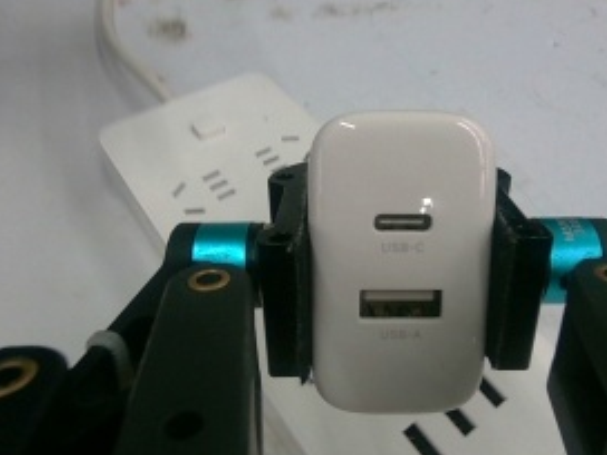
Please report the distance between the lens and the white charger near column 402, row 166.
Answer: about 0.094 m
How wide is the white charger near column 402, row 166 from the gripper's point of view?
Answer: about 0.034 m
Tell me the actual length of the white charger near column 402, row 166.
Answer: about 0.060 m
How far off is the white power strip near column 197, row 152 from the white charger near column 402, row 166?
Answer: about 0.140 m
